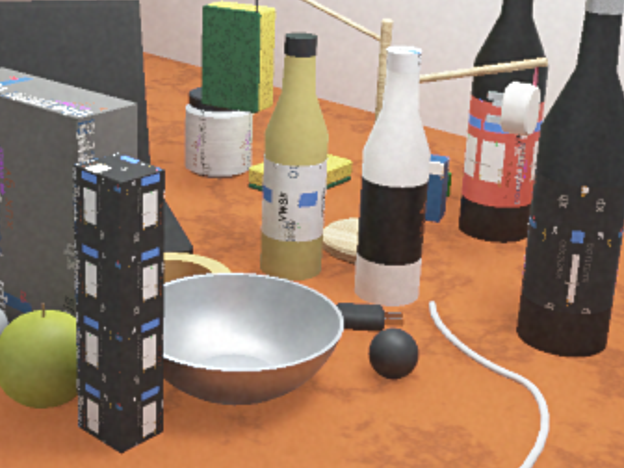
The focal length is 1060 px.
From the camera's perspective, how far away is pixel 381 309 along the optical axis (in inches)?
36.76

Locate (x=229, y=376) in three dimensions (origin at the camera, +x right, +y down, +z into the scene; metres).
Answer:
(-0.058, 0.099, 0.745)

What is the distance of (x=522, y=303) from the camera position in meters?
0.92

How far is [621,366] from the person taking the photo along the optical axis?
89.5 centimetres

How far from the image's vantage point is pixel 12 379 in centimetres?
75.1

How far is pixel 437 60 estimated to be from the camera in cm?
150.2

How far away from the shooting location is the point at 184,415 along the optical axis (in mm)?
786

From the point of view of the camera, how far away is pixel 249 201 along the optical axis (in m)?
1.21

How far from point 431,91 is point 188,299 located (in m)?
0.75

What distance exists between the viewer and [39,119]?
779 millimetres

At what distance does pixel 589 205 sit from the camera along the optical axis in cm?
85.4

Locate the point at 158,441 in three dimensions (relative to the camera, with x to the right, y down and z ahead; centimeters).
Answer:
(-10.8, 14.5, 75.3)

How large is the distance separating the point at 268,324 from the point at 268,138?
7.45 inches

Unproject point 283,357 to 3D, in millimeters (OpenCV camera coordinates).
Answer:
(-23, 99, 861)
